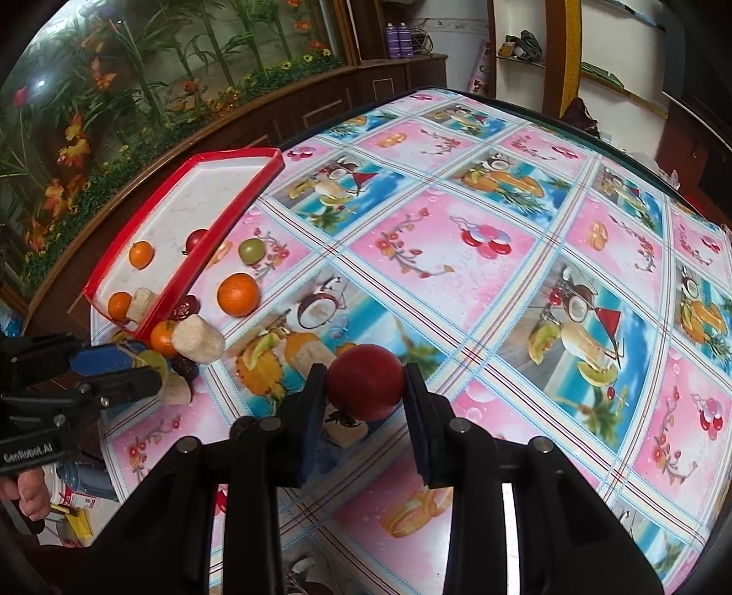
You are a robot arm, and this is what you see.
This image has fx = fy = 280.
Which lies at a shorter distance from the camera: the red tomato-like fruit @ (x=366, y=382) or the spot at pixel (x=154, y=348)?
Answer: red tomato-like fruit @ (x=366, y=382)
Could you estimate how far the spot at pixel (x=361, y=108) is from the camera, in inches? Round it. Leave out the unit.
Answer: 18
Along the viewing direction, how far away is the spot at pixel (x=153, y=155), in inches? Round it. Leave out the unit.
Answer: 27
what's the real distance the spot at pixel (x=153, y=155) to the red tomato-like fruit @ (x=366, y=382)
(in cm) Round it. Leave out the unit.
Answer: 108
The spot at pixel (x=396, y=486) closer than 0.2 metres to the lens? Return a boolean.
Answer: True
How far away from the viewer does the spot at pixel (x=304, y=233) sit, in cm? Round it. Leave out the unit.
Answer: 26
